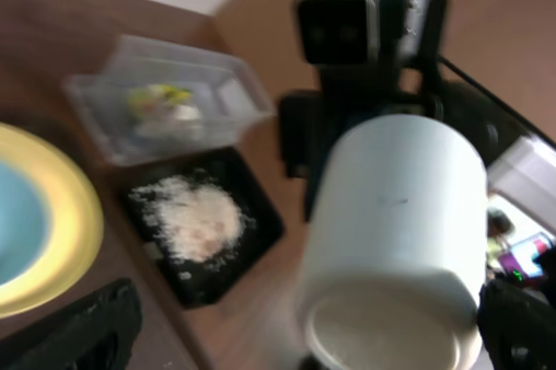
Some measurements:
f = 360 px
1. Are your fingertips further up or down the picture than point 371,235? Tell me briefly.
In the picture, the fingertips appear further down.
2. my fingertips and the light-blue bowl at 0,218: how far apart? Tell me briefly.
Looks like 35.2 cm.
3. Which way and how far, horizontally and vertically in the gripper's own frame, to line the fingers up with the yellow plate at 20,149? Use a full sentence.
Move the gripper 28.0 cm to the left and 5.8 cm down.
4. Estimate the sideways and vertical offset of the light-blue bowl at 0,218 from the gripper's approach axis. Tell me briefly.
It's 27.4 cm to the left and 10.3 cm down.
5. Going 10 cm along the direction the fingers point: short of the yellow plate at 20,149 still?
yes
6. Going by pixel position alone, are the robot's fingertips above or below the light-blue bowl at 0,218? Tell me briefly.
The robot's fingertips appear below the light-blue bowl at 0,218 in the photo.
